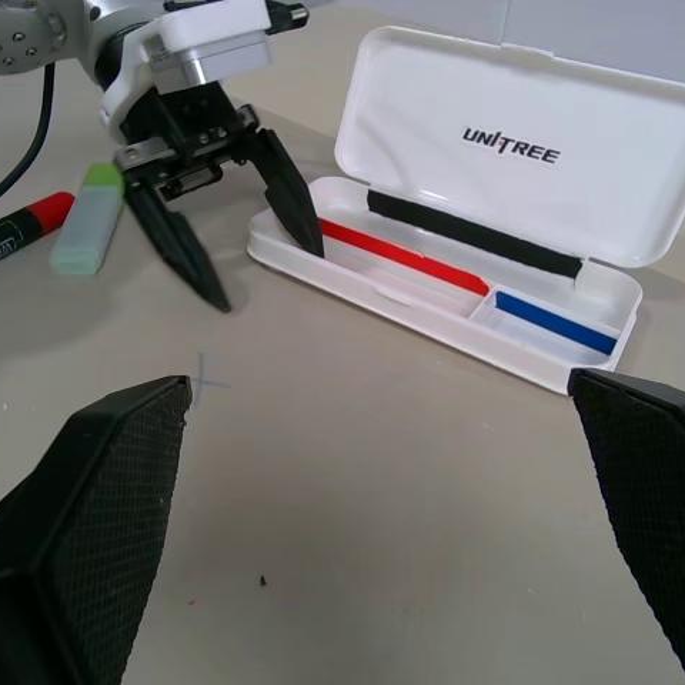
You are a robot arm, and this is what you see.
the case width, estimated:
20 centimeters
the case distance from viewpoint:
30 centimeters
